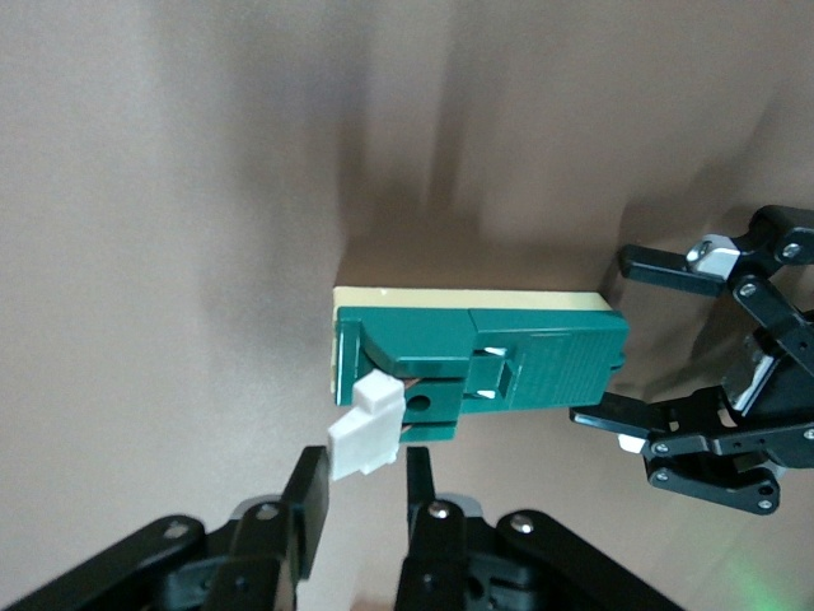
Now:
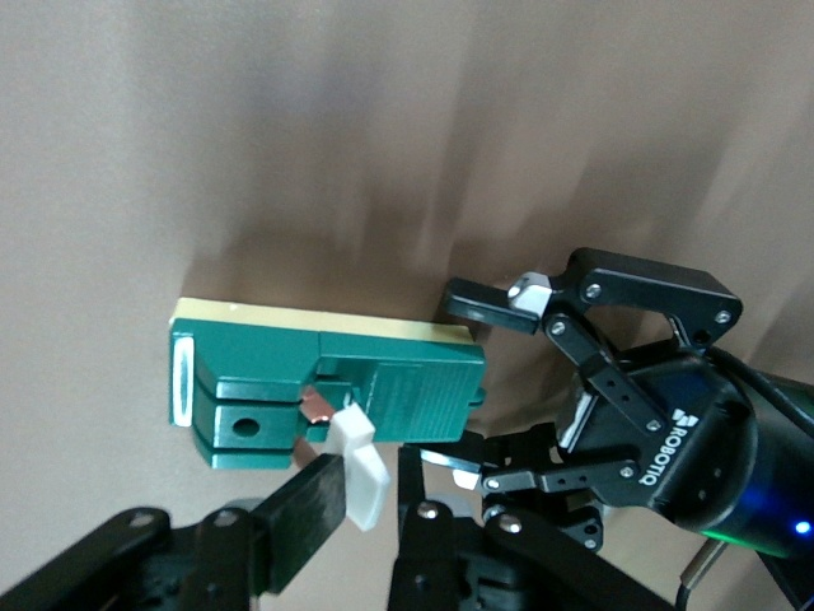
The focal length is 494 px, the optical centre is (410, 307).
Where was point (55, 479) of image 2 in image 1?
[224, 459]
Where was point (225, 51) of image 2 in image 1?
[375, 40]
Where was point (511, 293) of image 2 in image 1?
[691, 257]
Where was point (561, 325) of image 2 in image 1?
[751, 286]
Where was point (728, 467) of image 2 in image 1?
out of view
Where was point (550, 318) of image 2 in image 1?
[738, 281]
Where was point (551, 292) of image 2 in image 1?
[739, 253]
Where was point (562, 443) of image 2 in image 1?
[736, 406]
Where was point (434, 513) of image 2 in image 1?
on the gripper
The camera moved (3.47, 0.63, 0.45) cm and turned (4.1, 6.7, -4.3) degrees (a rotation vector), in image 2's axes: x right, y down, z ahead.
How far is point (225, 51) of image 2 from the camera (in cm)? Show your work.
Same point in image 1: (375, 40)
Lens distortion: small
Corrected for the turn = (375, 40) rotated by (-4.1, -6.7, 4.3) degrees = (337, 77)
Shift in x = 337 - 225 = 112 px
Pixels from centre = 337 - 410 = -73 px
Depth = (focal length × move right - pixels from centre × move ahead) / shift = (494 × 3.47 - (-73) × 0.45) / 112 = (1714.18 - (-32.85)) / 112 = 1747.03 / 112 = 15.6 cm
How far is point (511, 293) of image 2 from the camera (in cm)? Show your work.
Same point in image 1: (691, 257)
Lens distortion: small
Corrected for the turn = (691, 257) rotated by (-4.1, -6.7, 4.3) degrees = (620, 312)
Shift in x = 620 - 511 = 109 px
Pixels from centre = 620 - 410 = 210 px
Depth = (focal length × move right - pixels from centre × move ahead) / shift = (494 × 3.47 - 210 × 0.45) / 109 = (1714.18 - 94.5) / 109 = 1619.68 / 109 = 14.9 cm
